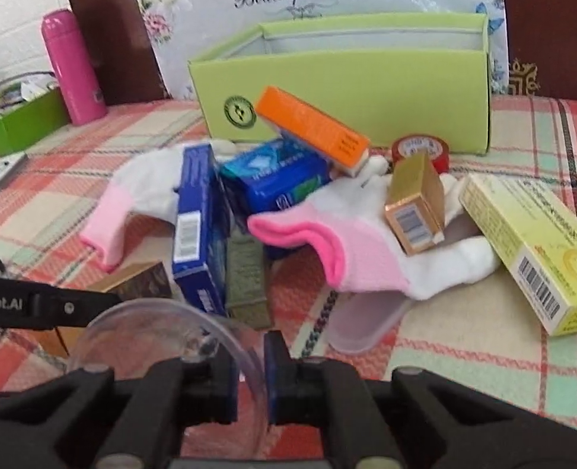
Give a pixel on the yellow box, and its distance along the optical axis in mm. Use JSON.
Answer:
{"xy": [550, 252], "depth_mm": 201}

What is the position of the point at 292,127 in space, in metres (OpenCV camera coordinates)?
(0.003, -0.059, 0.239)

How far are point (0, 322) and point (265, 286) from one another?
0.140 meters

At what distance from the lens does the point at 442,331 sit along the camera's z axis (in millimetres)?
216

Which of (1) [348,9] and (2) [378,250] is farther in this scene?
(1) [348,9]

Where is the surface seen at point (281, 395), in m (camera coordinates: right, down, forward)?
(-0.001, 0.034, 0.088)

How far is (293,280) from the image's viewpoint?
0.871ft

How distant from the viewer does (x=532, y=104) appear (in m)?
0.394

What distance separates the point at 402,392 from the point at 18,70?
3.285 ft

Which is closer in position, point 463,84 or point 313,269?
point 313,269

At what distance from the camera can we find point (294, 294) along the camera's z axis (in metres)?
0.256

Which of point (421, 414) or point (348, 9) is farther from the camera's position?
point (348, 9)

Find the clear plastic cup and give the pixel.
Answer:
(149, 334)

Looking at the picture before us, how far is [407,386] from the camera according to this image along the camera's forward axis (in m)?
0.084

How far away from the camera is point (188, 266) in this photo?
17.8 centimetres

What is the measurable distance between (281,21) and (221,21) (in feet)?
0.287

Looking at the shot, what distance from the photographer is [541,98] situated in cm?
41.2

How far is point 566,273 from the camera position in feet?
0.614

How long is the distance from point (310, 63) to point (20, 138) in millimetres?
501
